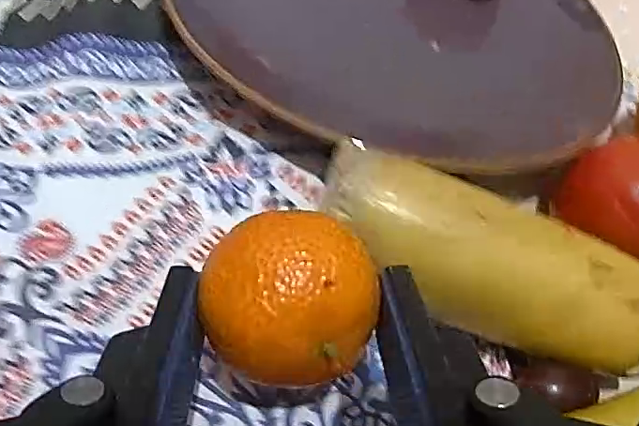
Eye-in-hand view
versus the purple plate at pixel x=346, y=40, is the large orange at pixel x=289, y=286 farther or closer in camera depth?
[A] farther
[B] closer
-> [B] closer
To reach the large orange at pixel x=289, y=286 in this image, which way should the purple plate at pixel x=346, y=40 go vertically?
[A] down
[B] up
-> [A] down
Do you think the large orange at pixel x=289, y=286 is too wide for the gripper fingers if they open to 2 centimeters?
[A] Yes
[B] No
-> [A] Yes
